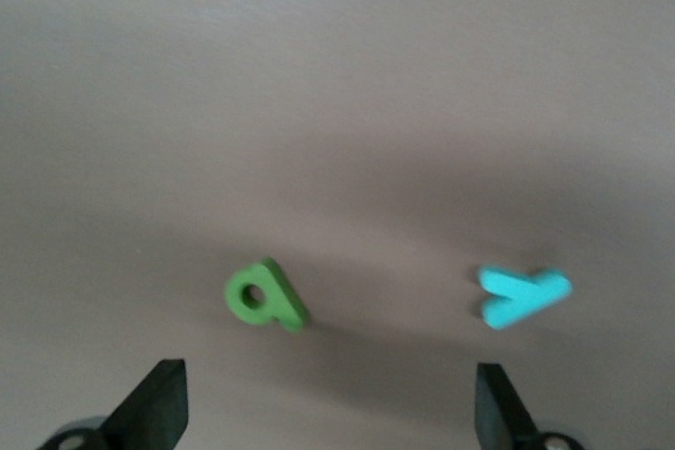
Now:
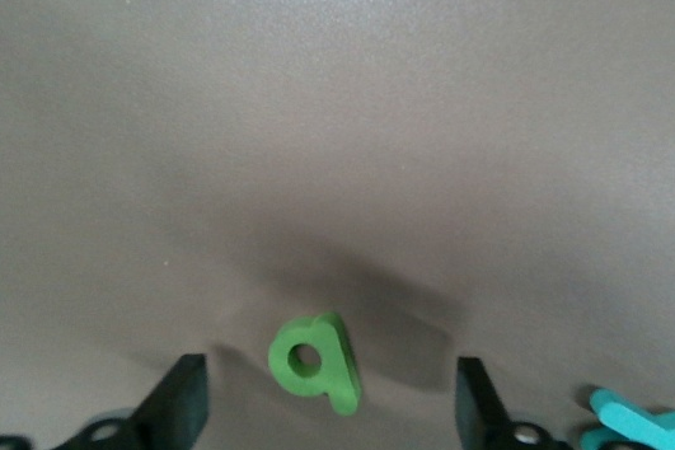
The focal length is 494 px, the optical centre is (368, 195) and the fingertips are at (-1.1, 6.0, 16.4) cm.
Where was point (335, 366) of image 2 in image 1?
[276, 297]
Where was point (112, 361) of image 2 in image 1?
[104, 318]
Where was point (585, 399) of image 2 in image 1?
[474, 277]
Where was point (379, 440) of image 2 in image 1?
[330, 346]
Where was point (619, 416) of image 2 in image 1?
[501, 283]
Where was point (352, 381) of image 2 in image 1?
[294, 306]
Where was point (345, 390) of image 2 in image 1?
[290, 313]
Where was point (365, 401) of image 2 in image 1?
[309, 317]
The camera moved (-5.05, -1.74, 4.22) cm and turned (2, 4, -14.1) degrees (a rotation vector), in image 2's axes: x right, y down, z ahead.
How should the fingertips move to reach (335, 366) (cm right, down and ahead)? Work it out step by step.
In image 1: (276, 297)
Lens distortion: small
Corrected for the turn = (276, 297) rotated by (-2, -4, 14.1) degrees = (214, 286)
Parallax in x = 214 − 335 = -121 px
Pixels from centre = 214 − 368 = -154 px
Depth = (focal length × move right − pixels from centre × move ahead) ÷ parallax = (494 × (-5.05) − (-154) × 4.22) ÷ (-121) = (-2494.7 − (-649.88)) ÷ (-121) = -1844.82 ÷ (-121) = 15.2 cm
Right of the camera = (x − centre x) × depth ÷ focal length = (335 − 368) × 15.2 ÷ 494 = -1.0 cm
Down from the camera = (y − centre y) × depth ÷ focal length = (366 − 195) × 15.2 ÷ 494 = 5.3 cm
From the fingertips = (right, down, depth) − fingertips = (-1.0, 5.3, 15.2) − (-1.1, 6.0, 16.4) = (0.1, -0.7, -1.2) cm
Would the fingertips close on that exact spot? yes
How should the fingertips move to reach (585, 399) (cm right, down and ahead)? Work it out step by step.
In image 1: (474, 277)
Lens distortion: small
Corrected for the turn = (474, 277) rotated by (-2, -4, 14.1) degrees = (414, 313)
Parallax in x = 414 − 585 = -171 px
Pixels from centre = 414 − 368 = 46 px
Depth = (focal length × move right − pixels from centre × move ahead) ÷ parallax = (494 × (-5.05) − 46 × 4.22) ÷ (-171) = (-2494.7 − 194.12) ÷ (-171) = -2688.82 ÷ (-171) = 15.7 cm
Right of the camera ≈ 7.0 cm
Down from the camera ≈ 6.6 cm
From the fingertips = (right, down, depth) − fingertips = (7.0, 6.6, 15.7) − (-1.1, 6.0, 16.4) = (8.1, 0.6, -0.7) cm
Would the fingertips close on that exact spot? no
